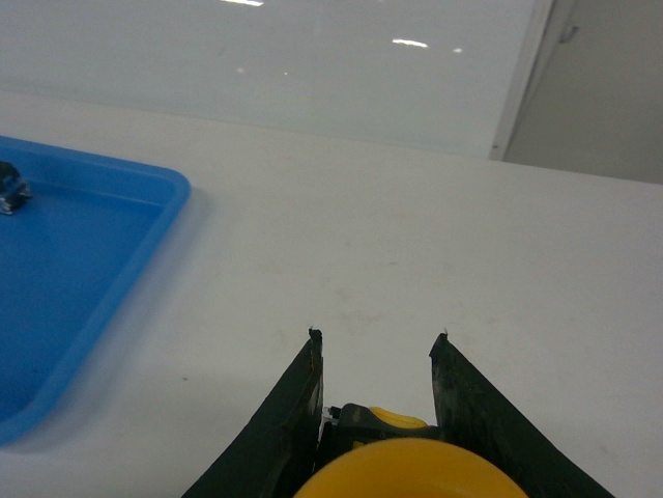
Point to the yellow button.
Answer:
(410, 471)

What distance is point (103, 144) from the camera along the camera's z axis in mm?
456

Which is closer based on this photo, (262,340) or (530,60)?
(262,340)

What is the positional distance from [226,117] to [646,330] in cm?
52.1

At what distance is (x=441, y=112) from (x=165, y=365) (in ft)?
1.42

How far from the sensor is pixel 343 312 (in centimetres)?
34.5

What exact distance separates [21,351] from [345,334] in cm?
22.9

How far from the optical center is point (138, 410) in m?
0.27

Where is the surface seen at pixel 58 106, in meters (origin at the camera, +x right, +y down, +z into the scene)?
(-0.345, -0.189, 0.502)

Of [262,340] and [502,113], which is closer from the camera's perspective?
[262,340]

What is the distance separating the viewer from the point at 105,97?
21.08 inches

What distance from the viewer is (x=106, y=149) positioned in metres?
0.45

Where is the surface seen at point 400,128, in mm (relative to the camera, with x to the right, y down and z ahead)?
(77, -171, 538)

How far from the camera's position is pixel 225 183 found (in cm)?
43.7

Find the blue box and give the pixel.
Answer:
[94, 280]

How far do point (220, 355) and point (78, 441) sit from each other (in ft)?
0.32

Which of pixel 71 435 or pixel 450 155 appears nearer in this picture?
pixel 71 435

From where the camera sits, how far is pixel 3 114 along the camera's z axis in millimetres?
477

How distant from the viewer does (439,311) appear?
0.36 metres
